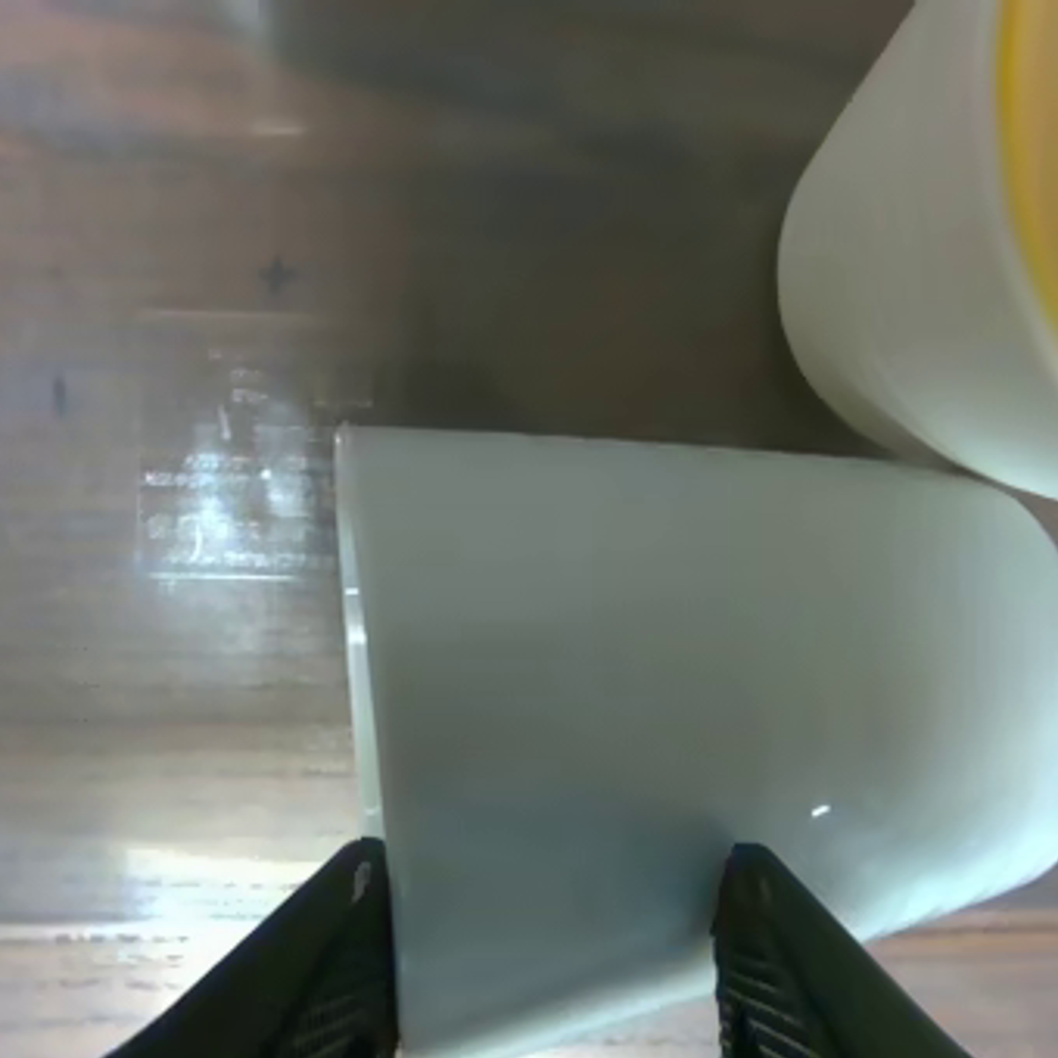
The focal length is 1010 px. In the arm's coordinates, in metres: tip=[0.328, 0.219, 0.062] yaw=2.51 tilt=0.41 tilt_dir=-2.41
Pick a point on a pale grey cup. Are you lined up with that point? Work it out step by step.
Pale grey cup: at (717, 717)
Where the gripper would land: (548, 926)
Offset right in the picture ≈ 0.017 m
Offset up in the picture ≈ 0.019 m
Picture right, in the arm's axes = (cos(yaw), sin(yaw)) = (cos(2.51), sin(2.51)) = (-0.807, 0.590)
Picture up, in the arm's axes = (-sin(yaw), cos(yaw)) = (-0.590, -0.807)
Move = offset right × picture right + offset up × picture up = 0.017 × (-0.807, 0.590) + 0.019 × (-0.590, -0.807) = (-0.025, -0.005) m
New position = tip + move = (0.328, 0.219) + (-0.025, -0.005) = (0.303, 0.214) m
Distance to move = √((-0.025)² + (-0.005)²) = 0.025 m
Lined up (within 0.02 m)? 0.025 ≥ 0.02, so no
